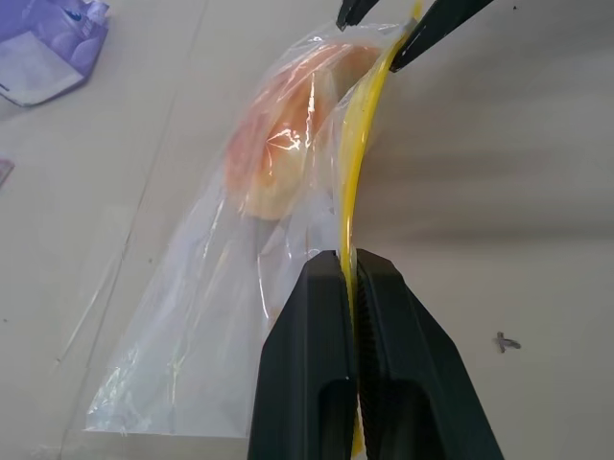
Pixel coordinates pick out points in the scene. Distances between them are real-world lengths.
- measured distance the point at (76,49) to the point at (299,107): 0.284 m.
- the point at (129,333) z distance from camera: 0.204 m.
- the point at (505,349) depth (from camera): 0.130 m.
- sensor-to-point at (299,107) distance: 0.171 m.
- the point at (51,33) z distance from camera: 0.313 m.
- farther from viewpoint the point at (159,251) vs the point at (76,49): The point at (76,49).
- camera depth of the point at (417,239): 0.160 m.
